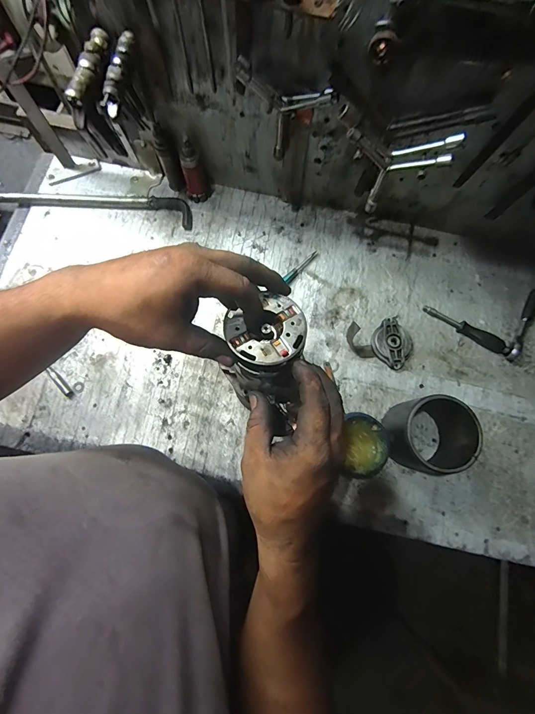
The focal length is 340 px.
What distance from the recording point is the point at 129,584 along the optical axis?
23.8 centimetres

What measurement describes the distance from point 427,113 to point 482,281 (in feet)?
1.10

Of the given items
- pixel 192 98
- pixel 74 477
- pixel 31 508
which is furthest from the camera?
pixel 192 98

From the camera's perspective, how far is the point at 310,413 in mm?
276

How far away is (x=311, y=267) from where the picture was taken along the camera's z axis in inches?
26.07

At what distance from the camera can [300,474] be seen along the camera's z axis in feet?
0.87

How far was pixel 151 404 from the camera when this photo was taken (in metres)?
0.60

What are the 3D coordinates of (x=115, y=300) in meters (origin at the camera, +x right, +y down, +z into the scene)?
(-0.115, -0.042, 0.258)

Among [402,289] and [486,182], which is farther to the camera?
[402,289]

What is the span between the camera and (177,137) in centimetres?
59.9

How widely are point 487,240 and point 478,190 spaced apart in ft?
0.47

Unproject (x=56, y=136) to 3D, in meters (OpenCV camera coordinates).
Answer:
(-0.406, -0.424, 0.658)

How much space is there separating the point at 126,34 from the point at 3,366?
1.472 feet

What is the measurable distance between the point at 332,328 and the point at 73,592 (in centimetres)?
52.7

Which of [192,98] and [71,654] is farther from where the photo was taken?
[192,98]

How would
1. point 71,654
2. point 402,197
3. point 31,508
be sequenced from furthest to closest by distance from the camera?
point 402,197
point 31,508
point 71,654

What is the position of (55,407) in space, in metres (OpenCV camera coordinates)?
(-0.367, 0.088, 0.593)

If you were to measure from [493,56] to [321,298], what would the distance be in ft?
1.25

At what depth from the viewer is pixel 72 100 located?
17.23 inches

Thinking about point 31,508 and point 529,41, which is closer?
point 31,508

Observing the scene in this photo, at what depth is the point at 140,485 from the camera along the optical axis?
13.18 inches

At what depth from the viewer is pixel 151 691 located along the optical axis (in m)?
0.19

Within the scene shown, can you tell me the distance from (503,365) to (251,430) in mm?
551
